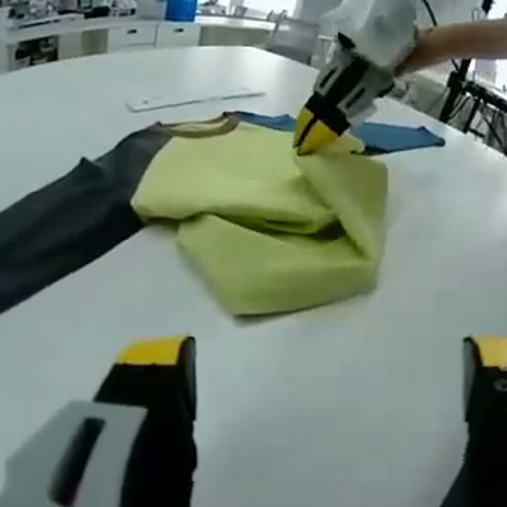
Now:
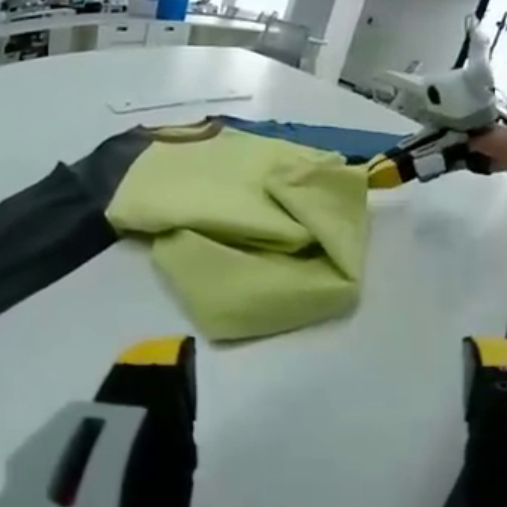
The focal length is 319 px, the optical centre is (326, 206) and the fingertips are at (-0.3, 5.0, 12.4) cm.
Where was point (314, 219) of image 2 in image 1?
[333, 203]
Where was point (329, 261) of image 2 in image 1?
[349, 242]
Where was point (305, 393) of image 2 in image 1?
[325, 366]
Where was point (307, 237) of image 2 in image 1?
[326, 220]
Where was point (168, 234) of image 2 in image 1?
[192, 219]
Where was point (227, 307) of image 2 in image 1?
[249, 285]
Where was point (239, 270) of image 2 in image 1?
[260, 252]
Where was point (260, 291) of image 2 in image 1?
[281, 271]
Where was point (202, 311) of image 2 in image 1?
[226, 290]
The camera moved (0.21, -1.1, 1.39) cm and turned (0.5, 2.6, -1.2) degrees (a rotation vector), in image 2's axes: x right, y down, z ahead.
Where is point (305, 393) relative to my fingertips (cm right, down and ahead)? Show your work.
Same point in image 1: (325, 366)
Lens distortion: too large to triangulate
Depth by eye: about 17.3 cm
Right of the camera: about -1.3 cm
Down from the camera: about 11.6 cm
Offset = (right, down, depth) - fingertips = (-1.3, 11.6, 17.3) - (-0.3, 5.0, 12.4) = (-1.0, 6.6, 4.9) cm
Would closing now pinch that exact spot? no
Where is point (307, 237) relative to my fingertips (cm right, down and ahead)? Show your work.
Same point in image 1: (326, 220)
Lens distortion: too large to triangulate
Depth by eye: about 26.6 cm
Right of the camera = (x - centre x) * depth / focal length = (307 - 326) * 26.6 / 319 = -1.6 cm
Down from the camera = (y - centre y) * depth / focal length = (237 - 206) * 26.6 / 319 = 2.6 cm
Offset = (right, down, depth) - fingertips = (-1.6, 2.6, 26.6) - (-0.3, 5.0, 12.4) = (-1.3, -2.4, 14.2) cm
Would closing now pinch that exact spot? no
